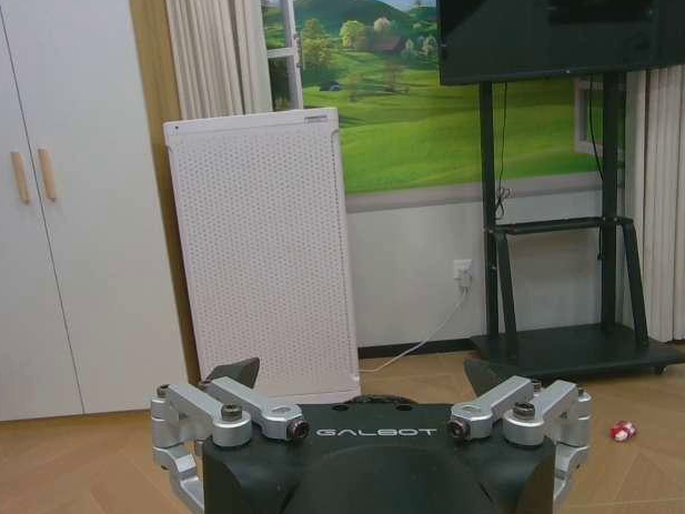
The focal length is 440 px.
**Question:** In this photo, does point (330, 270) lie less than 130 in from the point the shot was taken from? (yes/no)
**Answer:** Yes

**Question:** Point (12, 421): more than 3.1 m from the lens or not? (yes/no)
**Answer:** No

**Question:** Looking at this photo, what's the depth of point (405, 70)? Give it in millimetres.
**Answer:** It's 1856 mm away.

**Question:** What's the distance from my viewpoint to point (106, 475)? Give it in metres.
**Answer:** Roughly 1.322 m.

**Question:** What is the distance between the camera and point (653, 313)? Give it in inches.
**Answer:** It's about 73.2 in away.

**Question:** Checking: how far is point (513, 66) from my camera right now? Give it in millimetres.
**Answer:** Close to 1618 mm.

